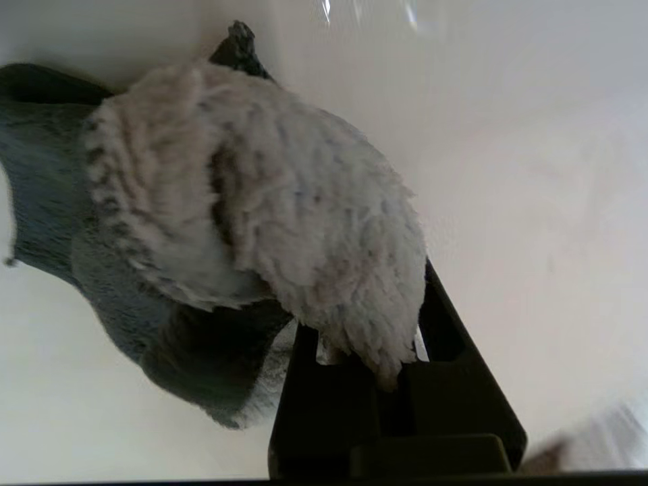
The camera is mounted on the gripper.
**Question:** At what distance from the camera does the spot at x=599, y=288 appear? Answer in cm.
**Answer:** 23.5

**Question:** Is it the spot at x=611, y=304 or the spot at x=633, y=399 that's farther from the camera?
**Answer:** spot at x=633, y=399

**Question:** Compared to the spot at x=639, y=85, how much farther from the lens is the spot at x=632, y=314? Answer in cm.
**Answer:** 6.2

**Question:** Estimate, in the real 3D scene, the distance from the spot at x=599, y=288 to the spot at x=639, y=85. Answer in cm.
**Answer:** 10.7

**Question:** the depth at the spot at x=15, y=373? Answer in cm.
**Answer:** 19.8

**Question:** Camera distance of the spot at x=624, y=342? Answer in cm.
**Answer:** 26.0

